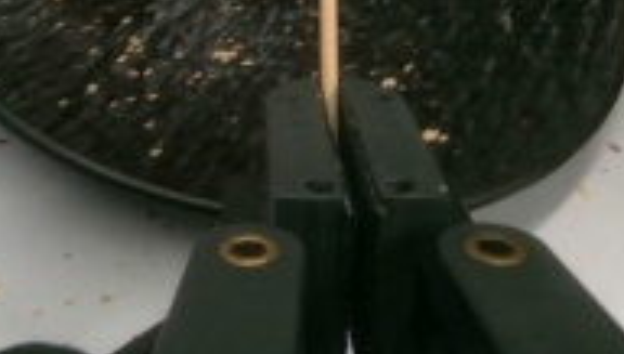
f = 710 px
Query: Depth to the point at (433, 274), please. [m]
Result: 0.073 m
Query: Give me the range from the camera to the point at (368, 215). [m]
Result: 0.080 m
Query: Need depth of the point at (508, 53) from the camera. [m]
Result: 0.199 m
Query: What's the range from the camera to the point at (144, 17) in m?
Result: 0.183 m
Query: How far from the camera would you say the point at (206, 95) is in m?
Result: 0.170 m
